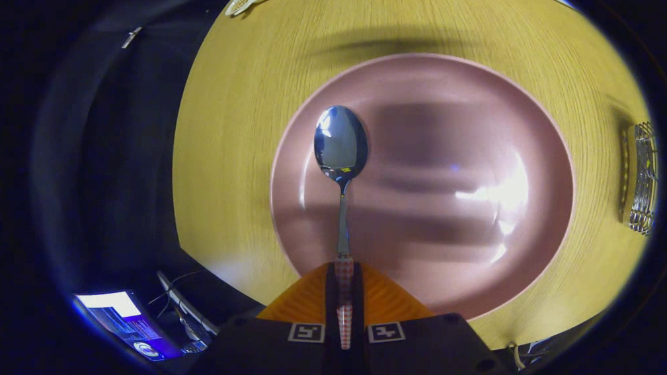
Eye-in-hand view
i need the depth for the pink plate at 433,101
Use inches. No need to be exact. 5
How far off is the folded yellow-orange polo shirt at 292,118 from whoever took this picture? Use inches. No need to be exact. Folded yellow-orange polo shirt not found.
